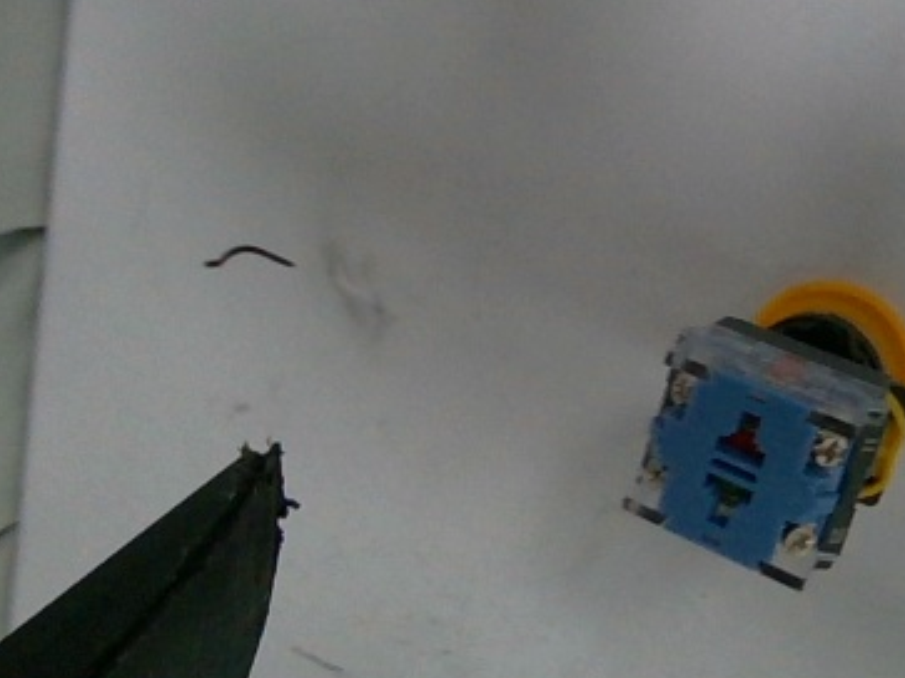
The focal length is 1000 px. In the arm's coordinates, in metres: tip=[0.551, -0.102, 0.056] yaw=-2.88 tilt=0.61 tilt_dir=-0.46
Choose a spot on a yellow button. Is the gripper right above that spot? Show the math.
Yellow button: at (766, 452)
Where the gripper would land: (899, 281)
Gap right in the image ≈ -0.006 m
Gap up in the image ≈ -0.017 m
Image right, in the arm's axes = (cos(yaw), sin(yaw)) = (cos(-2.88), sin(-2.88)) = (-0.966, -0.259)
Image up, in the arm's axes = (-sin(yaw), cos(yaw)) = (0.259, -0.966)
Move = gap right · image right + gap up · image up = -0.006 · (-0.966, -0.259) + (-0.017) · (0.259, -0.966) = (0.001, 0.018) m
Target = tip + move = (0.551, -0.102) + (0.001, 0.018) = (0.552, -0.084) m
Length of the move = √(0.001² + 0.018²) = 0.018 m
Lined up (within 0.02 m)? 0.018 < 0.02, so yes
